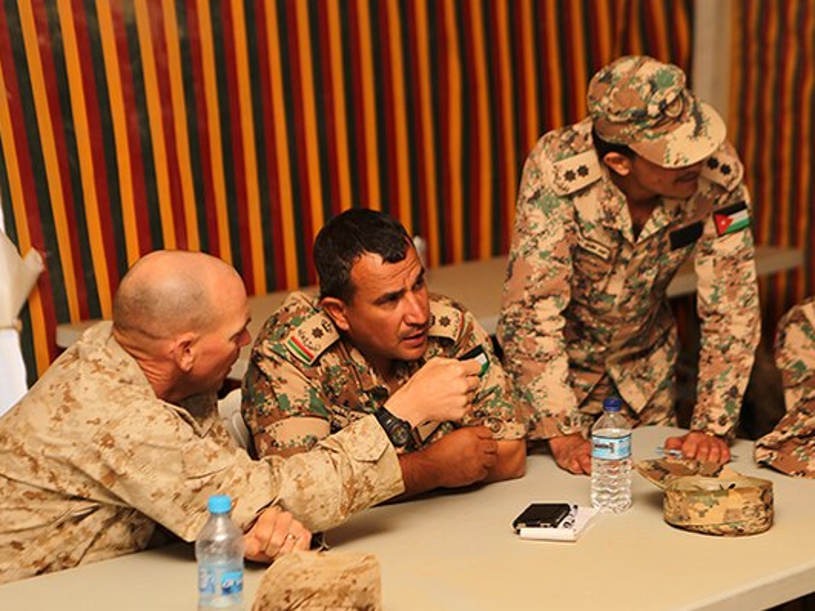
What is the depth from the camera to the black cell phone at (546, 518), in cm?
248.4
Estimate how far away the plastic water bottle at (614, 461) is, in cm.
262.9
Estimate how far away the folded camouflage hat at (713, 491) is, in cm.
245.3
